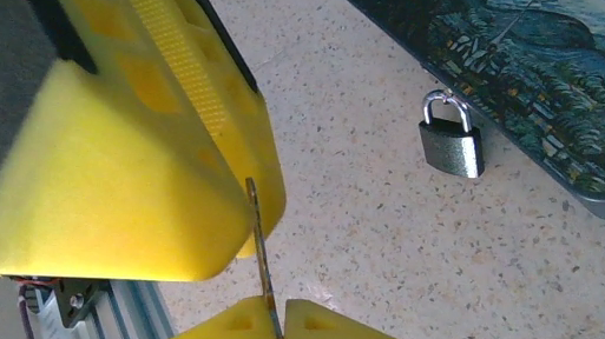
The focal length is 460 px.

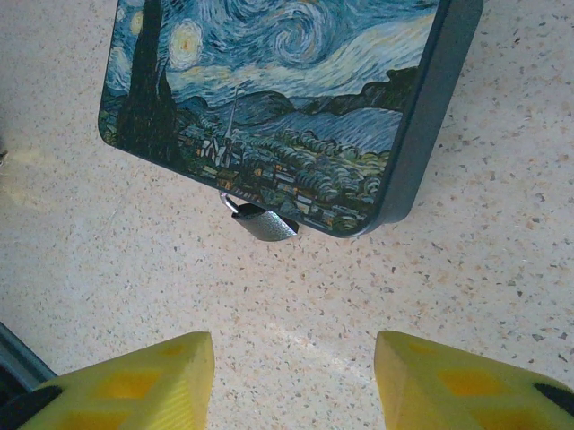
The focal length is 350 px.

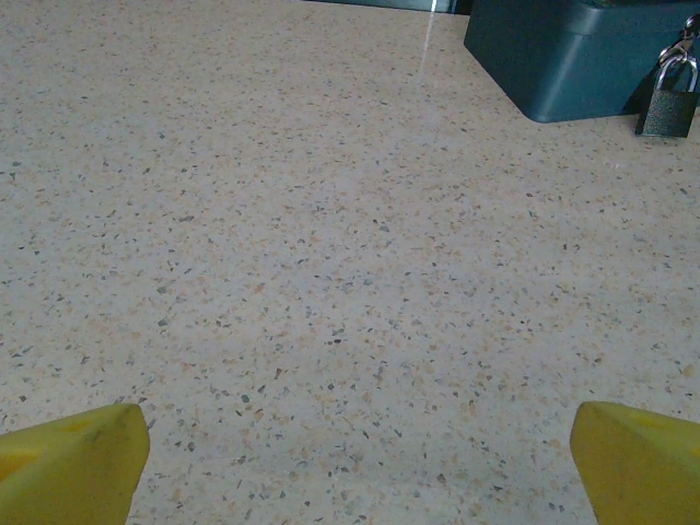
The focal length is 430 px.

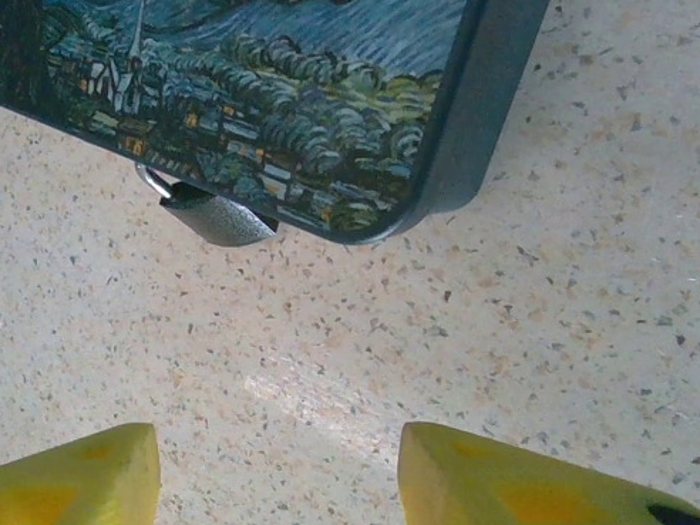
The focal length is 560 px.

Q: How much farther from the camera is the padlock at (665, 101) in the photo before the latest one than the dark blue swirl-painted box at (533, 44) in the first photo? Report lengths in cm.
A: 9.9
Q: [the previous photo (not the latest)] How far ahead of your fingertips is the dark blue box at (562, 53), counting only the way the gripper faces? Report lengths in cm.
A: 22.2
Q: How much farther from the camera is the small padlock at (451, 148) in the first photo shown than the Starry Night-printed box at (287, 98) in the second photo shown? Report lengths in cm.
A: 9.9
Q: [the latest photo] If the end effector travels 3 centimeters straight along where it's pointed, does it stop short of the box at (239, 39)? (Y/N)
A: Y.
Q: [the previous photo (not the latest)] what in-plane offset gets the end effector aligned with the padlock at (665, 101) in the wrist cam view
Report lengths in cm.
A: right 20.1; up 4.7
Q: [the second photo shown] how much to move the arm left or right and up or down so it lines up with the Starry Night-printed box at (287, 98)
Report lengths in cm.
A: left 0.2; up 5.3
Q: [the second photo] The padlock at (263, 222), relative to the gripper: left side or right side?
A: left
